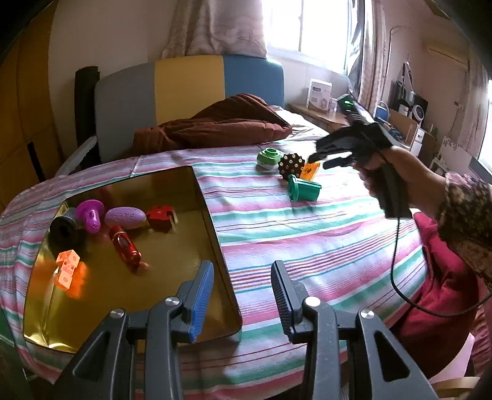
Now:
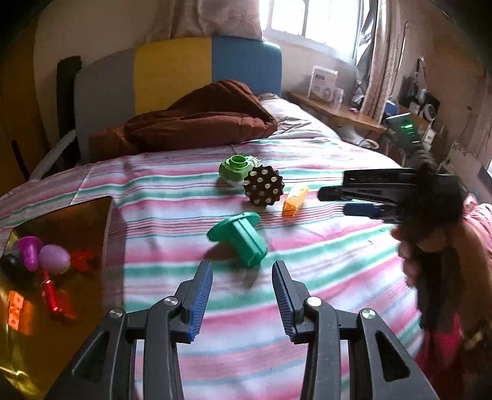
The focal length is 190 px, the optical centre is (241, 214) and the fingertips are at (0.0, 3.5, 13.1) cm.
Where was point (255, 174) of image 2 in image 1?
[286, 158]
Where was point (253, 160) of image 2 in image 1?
[280, 152]
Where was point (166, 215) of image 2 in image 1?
[226, 185]
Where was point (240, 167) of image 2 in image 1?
[273, 155]
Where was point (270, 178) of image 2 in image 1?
[297, 160]
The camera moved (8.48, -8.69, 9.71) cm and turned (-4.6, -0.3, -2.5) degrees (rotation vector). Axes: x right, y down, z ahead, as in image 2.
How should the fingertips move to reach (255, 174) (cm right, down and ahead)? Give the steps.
Same point in image 1: (286, 158)
Lens distortion: too large to triangulate
Estimated depth ≈ 27.7 cm
Right of the camera ≈ 2.0 cm
Down from the camera ≈ -6.0 cm
From the fingertips = (right, down, depth) − fingertips = (2.0, -6.0, 27.7) − (0.0, 3.5, 13.1) = (2.0, -9.5, 14.6) cm
Between the fingers? no
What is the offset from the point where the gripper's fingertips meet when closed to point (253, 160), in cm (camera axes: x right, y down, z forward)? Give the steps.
Same point in image 1: (280, 152)
Lens distortion: too large to triangulate
Estimated depth ≈ 33.7 cm
Right of the camera ≈ 2.1 cm
Down from the camera ≈ -9.9 cm
From the fingertips = (right, down, depth) − fingertips = (2.1, -9.9, 33.7) − (0.0, 3.5, 13.1) = (2.1, -13.4, 20.6) cm
Between the fingers? no
